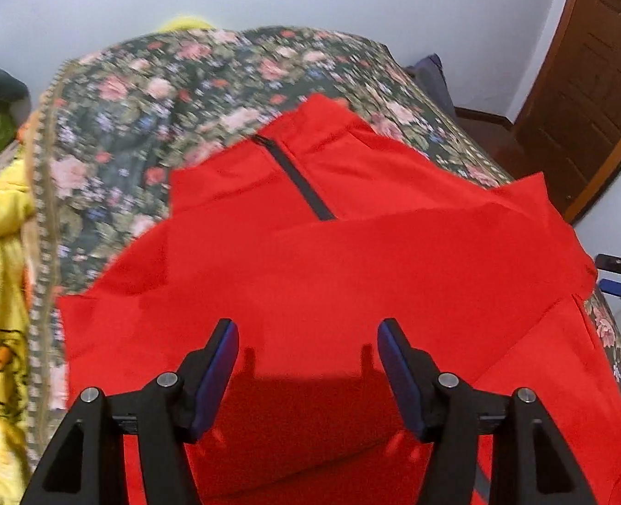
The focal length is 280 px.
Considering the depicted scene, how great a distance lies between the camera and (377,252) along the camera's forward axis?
0.190 m

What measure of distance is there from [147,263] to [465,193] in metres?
0.306

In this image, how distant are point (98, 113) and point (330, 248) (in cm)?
36.6

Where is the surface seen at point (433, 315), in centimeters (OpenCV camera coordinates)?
(8.0, 4.1, 16.9)

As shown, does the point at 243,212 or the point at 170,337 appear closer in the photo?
the point at 170,337

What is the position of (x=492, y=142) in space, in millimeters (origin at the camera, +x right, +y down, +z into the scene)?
(1155, -700, 1420)

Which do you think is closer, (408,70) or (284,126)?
(284,126)

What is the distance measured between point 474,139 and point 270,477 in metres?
1.828

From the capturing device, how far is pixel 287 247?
0.643 feet

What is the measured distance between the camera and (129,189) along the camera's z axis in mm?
305

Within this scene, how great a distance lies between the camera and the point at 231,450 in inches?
5.10

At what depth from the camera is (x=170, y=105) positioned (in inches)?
12.73

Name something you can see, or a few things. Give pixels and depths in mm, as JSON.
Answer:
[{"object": "floral bedspread", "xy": [133, 108], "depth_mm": 297}, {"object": "jacket", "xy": [331, 278], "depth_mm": 182}]

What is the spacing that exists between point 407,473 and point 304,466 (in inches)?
2.32

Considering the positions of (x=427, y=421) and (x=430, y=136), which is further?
(x=430, y=136)

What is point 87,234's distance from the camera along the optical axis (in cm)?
27.6

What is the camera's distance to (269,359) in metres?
0.160

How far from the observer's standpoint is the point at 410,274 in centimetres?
18.2
